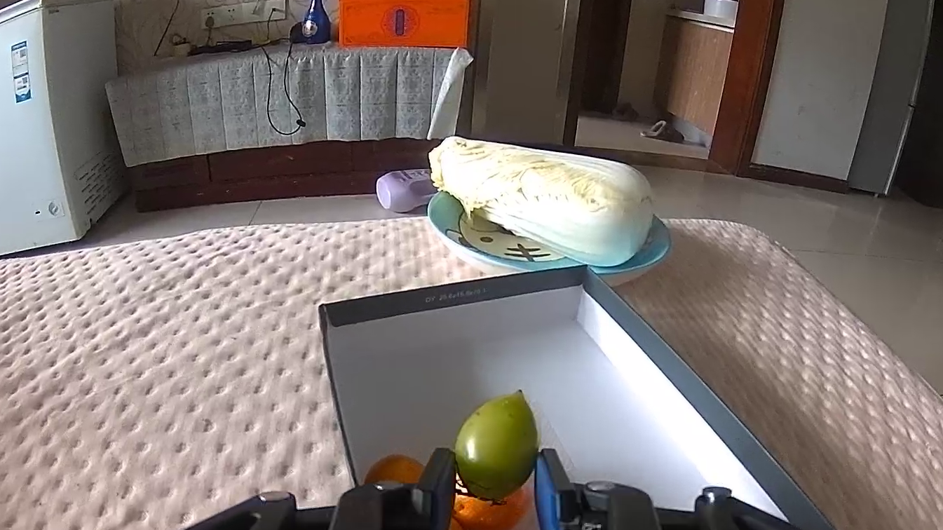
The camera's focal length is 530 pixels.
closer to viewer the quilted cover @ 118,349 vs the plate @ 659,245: the quilted cover
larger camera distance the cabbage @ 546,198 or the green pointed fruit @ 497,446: the cabbage
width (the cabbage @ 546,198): 7.4 centimetres
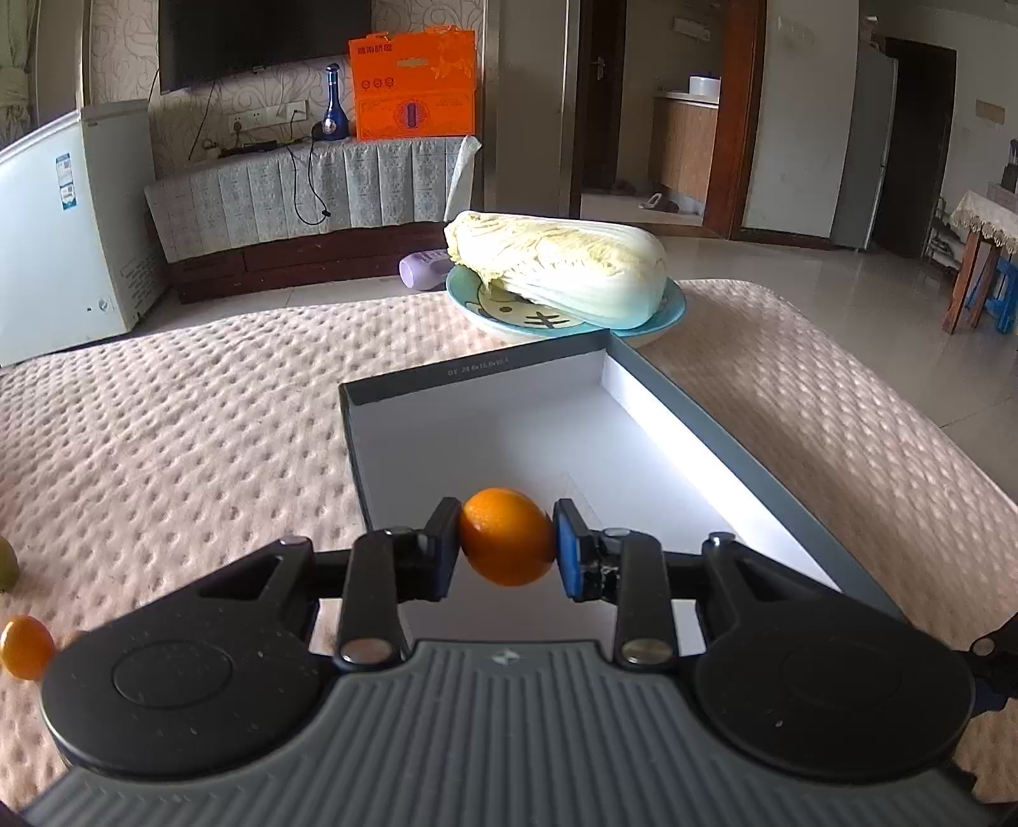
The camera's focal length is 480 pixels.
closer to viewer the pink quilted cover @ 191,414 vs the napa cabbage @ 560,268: the pink quilted cover
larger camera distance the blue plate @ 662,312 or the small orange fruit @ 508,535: the blue plate
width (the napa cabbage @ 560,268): 7.4 centimetres
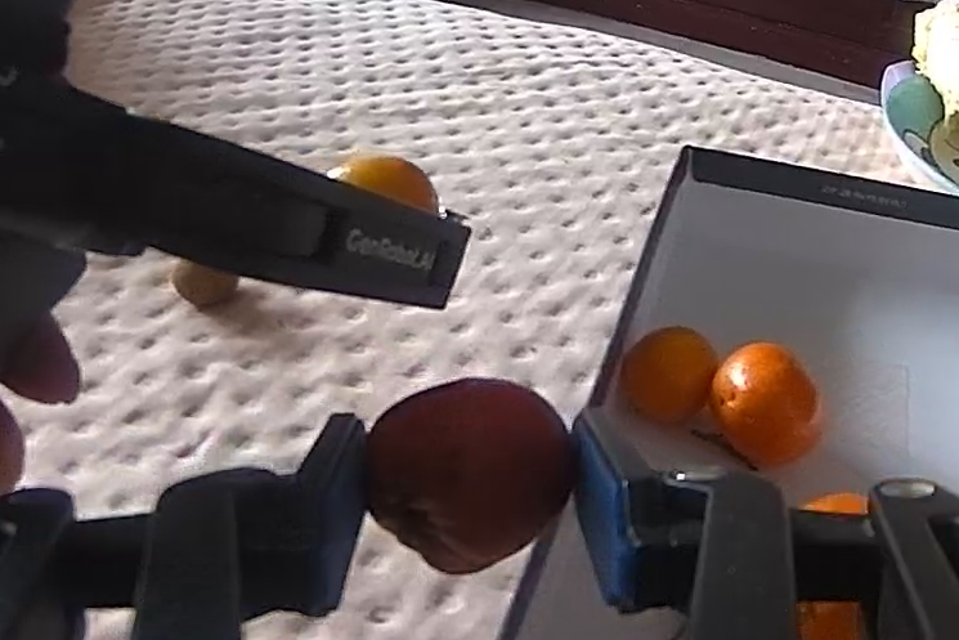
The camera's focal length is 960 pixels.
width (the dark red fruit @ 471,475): 2.9 centimetres
